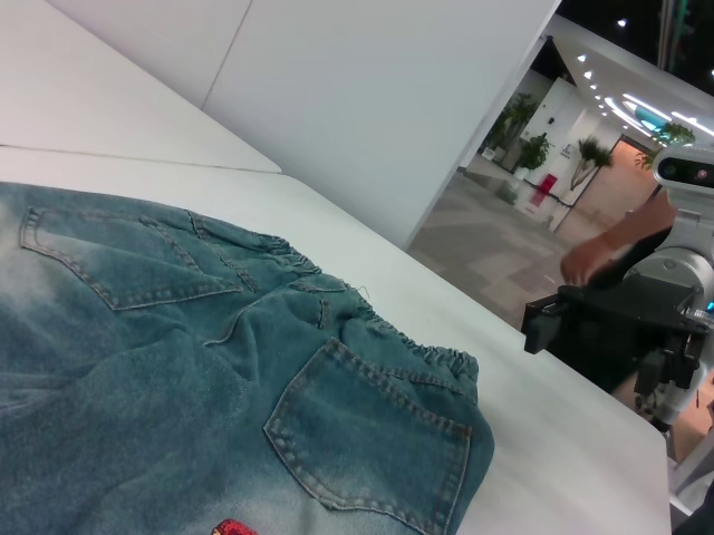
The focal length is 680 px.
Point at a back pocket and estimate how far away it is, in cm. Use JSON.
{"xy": [360, 446], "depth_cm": 39.2}
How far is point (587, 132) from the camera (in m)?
5.441
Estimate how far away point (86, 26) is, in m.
1.091
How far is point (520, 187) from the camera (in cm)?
563.8
